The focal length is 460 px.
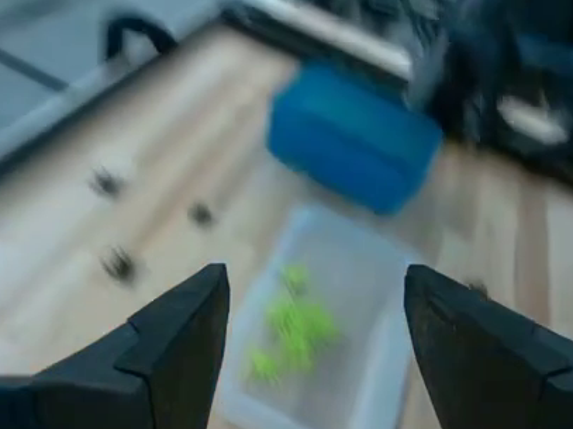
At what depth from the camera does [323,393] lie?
0.367 m

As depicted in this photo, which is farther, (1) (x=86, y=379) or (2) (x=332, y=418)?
(2) (x=332, y=418)

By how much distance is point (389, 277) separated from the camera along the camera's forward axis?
0.466 m

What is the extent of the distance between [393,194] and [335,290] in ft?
0.423

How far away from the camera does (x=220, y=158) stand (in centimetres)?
51.3

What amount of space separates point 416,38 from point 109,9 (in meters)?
1.702

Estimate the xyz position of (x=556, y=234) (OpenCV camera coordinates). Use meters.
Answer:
(0.348, 0.025, 0.588)

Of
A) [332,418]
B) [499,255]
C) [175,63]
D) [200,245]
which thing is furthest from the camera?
[175,63]

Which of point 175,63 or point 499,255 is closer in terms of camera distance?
point 499,255

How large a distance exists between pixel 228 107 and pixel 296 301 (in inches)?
11.08

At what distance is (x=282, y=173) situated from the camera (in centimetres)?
52.4

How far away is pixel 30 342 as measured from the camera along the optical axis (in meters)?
0.330

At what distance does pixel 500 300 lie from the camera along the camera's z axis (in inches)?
19.11

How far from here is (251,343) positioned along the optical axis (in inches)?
14.84

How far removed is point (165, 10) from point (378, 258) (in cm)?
236.9

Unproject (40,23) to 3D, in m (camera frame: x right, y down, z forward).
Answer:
(-1.127, -0.877, 2.043)

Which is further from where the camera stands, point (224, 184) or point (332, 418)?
point (224, 184)

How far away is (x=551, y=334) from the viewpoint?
7.2cm

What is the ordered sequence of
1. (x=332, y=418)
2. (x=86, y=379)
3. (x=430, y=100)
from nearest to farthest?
(x=86, y=379), (x=332, y=418), (x=430, y=100)

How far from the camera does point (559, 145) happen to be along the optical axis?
2.092 ft

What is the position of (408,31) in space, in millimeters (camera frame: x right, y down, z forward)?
(712, -1064, 2638)

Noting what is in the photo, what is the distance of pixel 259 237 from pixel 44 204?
7.92 inches

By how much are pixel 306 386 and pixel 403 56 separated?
0.614m
